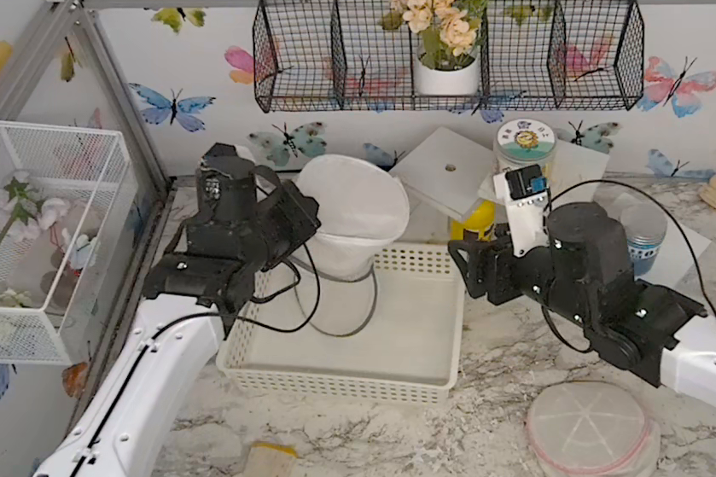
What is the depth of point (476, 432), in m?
0.920
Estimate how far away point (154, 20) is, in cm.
101.3
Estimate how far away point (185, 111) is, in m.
1.159
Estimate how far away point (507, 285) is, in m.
0.699
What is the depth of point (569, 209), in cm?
61.5
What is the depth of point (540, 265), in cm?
66.8
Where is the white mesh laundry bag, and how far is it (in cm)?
(599, 442), 84.7 cm
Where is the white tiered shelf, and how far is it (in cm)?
(415, 172), 105.5 cm
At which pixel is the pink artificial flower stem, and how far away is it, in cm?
(18, 206), 76.0 cm
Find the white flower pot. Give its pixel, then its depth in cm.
(462, 80), 92.9 cm
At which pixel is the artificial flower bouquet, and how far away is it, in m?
(444, 17), 0.825 m
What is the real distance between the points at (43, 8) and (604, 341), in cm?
88.9
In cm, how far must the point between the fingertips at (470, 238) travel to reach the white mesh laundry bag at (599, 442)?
32.6
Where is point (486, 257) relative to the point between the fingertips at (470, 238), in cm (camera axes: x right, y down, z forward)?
1.3, 2.1, -8.9
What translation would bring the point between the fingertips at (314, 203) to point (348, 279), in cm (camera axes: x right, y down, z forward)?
3.9, 9.9, 3.4
